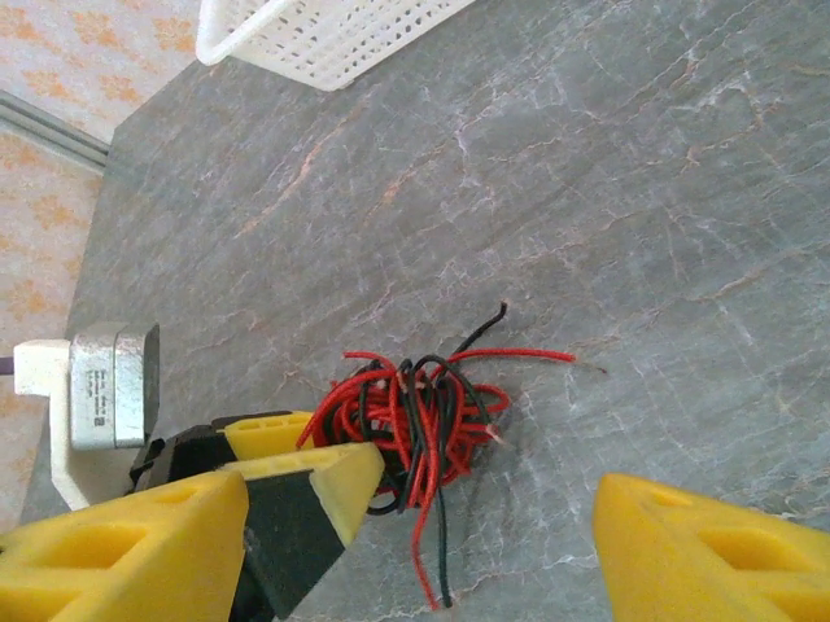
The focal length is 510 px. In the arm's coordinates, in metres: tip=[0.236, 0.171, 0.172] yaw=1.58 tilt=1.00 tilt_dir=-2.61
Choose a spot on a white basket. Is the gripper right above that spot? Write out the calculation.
White basket: pixel (318, 44)
Where the gripper would land: (652, 499)
Offset right in the picture ≈ -0.163 m
Offset up in the picture ≈ 0.308 m
Picture right, in the arm's axes = (cos(yaw), sin(yaw)) = (cos(1.58), sin(1.58)) = (-0.009, 1.000)
Picture up, in the arm's axes = (-sin(yaw), cos(yaw)) = (-1.000, -0.009)
Move = offset right × picture right + offset up × picture up = -0.163 × (-0.009, 1.000) + 0.308 × (-1.000, -0.009) = (-0.307, -0.166) m
New position = tip + move = (0.236, 0.171) + (-0.307, -0.166) = (-0.071, 0.005) m
Distance to move = √((-0.307)² + (-0.166)²) = 0.349 m
Lined up (within 0.02 m)? 0.349 ≥ 0.02, so no
